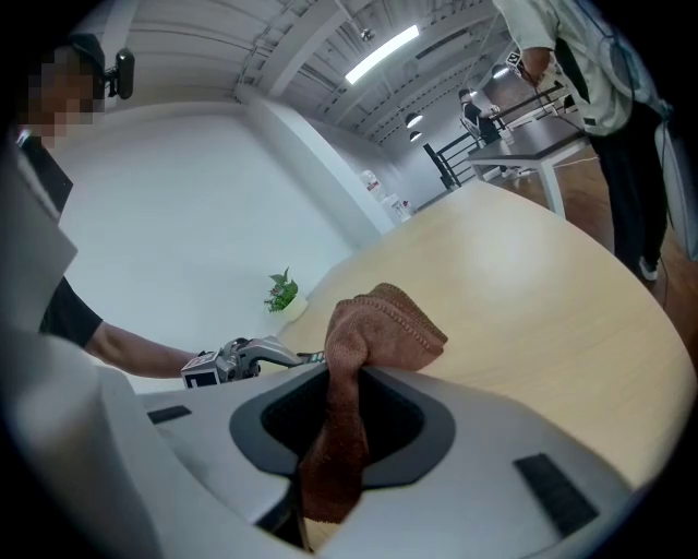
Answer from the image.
The extra depth of point (x=340, y=254) over point (x=286, y=306) is 62 centimeters.
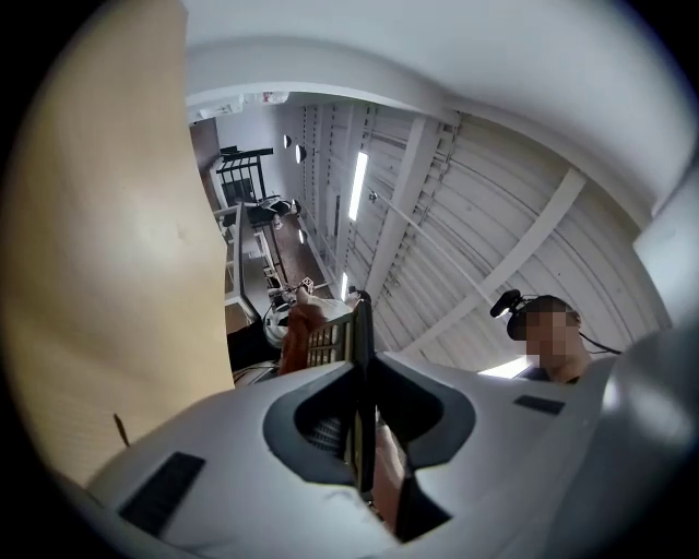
The extra depth of point (x=250, y=165) over point (x=472, y=277) is 61 centimeters.
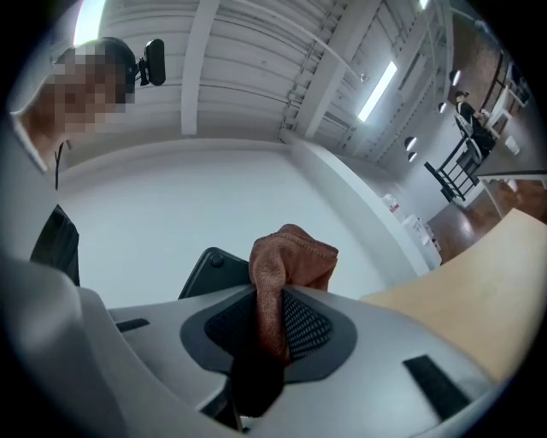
The extra depth of point (x=235, y=251) over the reddish-brown cloth @ (x=290, y=257) is 57 centimeters.
